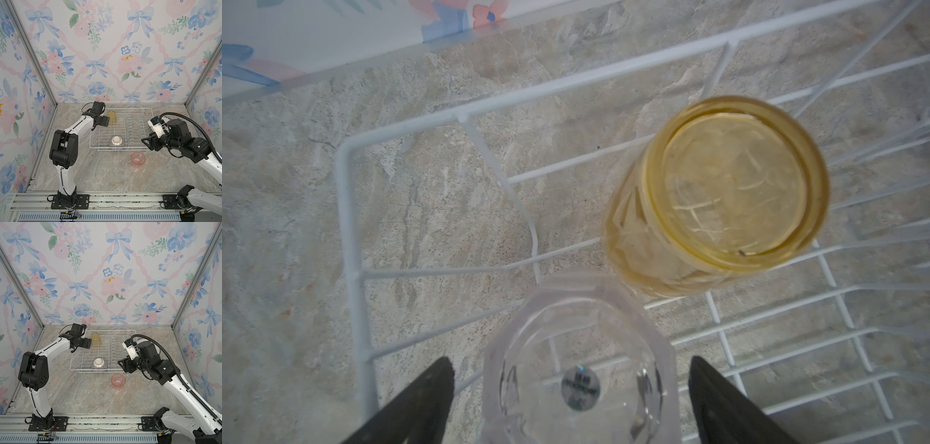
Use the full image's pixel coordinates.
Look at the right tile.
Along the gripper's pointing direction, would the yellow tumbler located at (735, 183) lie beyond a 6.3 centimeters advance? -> no
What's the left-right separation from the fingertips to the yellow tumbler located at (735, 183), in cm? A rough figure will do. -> Close to 6 centimeters right.
